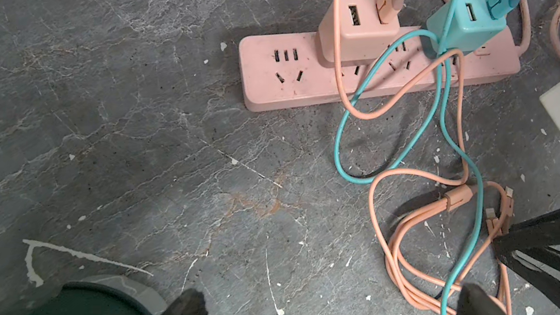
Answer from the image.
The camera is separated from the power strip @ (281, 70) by 230 mm.
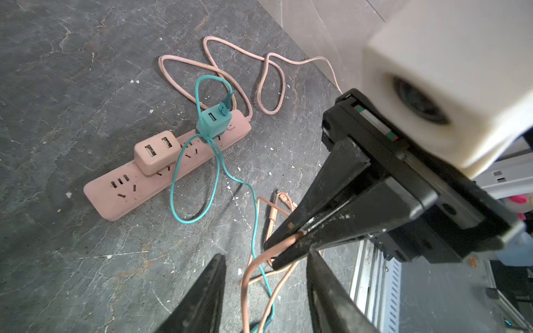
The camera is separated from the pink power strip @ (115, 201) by 203 mm.
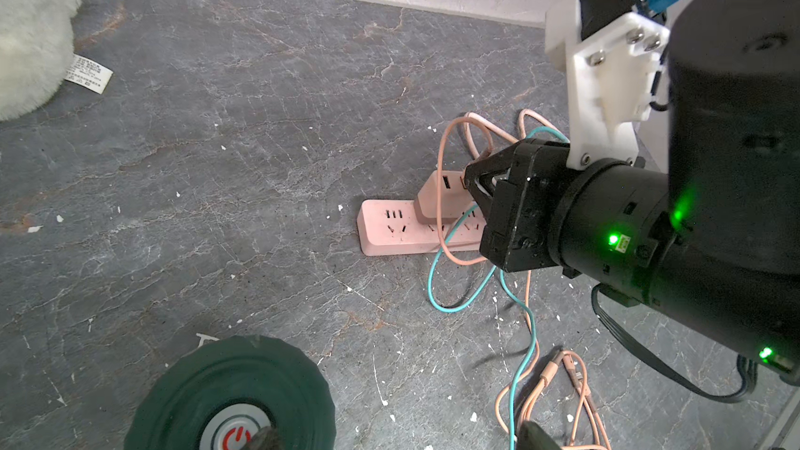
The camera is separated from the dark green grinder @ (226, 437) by 123 mm.
